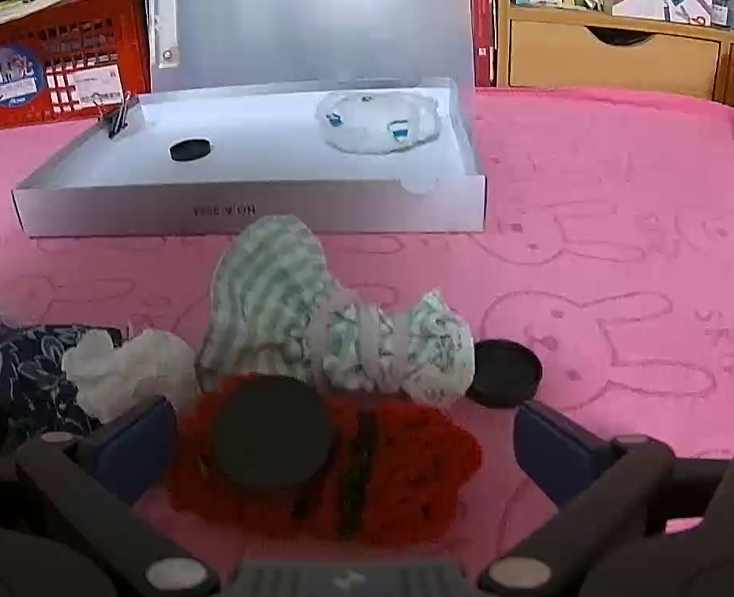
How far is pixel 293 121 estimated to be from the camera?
1.617 ft

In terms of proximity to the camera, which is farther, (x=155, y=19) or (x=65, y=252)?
(x=155, y=19)

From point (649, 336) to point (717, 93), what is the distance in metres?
0.436

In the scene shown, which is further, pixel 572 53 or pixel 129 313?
pixel 572 53

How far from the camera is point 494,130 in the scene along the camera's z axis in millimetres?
475

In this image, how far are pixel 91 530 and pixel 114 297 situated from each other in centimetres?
24.7

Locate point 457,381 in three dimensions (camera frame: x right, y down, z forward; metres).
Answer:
(0.031, 0.028, 0.198)

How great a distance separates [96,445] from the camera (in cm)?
9.8

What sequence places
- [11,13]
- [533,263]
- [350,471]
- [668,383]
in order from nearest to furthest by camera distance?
[350,471] → [668,383] → [533,263] → [11,13]

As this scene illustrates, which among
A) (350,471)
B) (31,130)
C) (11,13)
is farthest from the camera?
(31,130)

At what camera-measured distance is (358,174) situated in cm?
39.7

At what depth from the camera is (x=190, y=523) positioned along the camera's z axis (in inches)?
7.05

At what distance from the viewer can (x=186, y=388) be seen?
19.0cm

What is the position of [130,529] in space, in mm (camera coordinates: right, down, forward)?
(-29, 29, 65)

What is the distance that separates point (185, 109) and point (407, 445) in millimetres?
451

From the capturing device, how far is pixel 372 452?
153 mm

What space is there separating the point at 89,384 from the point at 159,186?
0.177m

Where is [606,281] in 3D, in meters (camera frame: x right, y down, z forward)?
(0.124, -0.008, 0.287)

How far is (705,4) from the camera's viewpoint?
1.575 feet

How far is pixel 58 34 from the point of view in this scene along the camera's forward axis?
0.536 m

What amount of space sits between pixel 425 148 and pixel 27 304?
0.973ft

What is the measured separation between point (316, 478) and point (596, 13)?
1.859ft

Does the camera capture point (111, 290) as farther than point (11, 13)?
No
